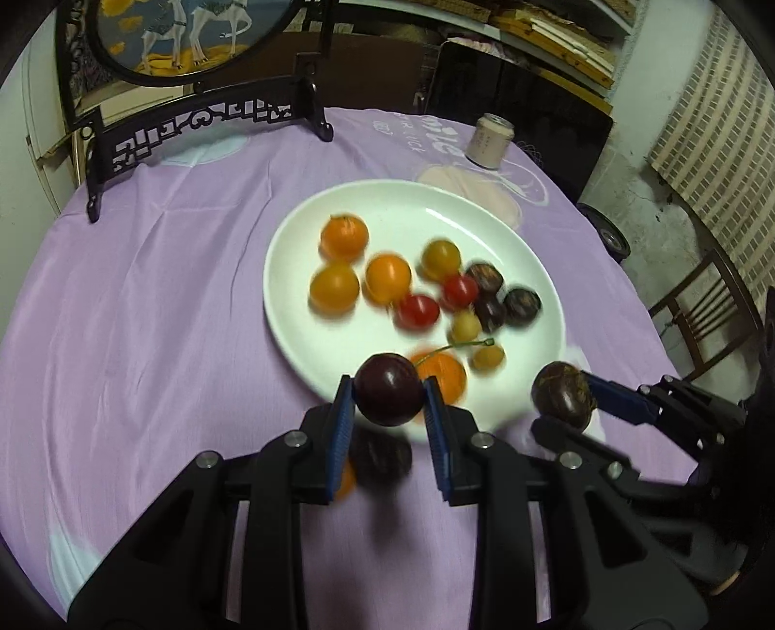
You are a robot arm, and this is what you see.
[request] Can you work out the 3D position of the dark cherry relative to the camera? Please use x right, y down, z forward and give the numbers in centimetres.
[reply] (0.0, 3.2, 10.6)
